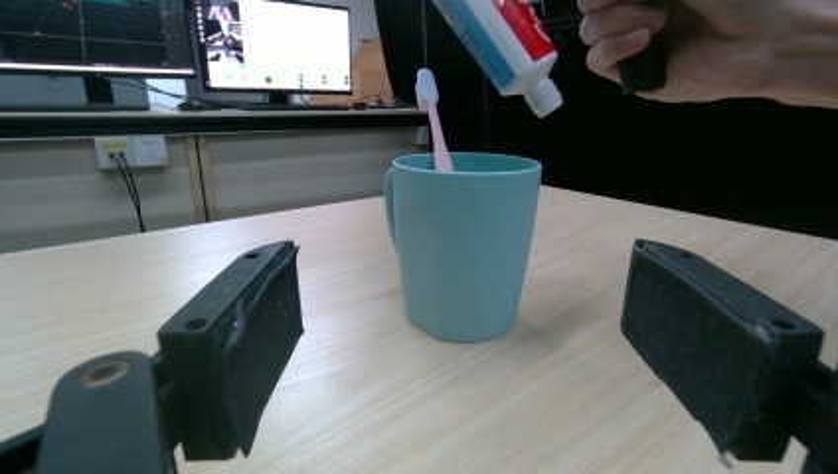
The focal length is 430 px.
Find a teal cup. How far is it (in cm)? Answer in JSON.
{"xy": [461, 212], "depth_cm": 21.9}
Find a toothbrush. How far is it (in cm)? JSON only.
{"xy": [425, 83], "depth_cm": 30.2}
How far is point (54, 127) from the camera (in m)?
0.92
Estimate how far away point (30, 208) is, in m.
1.08
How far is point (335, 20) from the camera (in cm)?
169.7
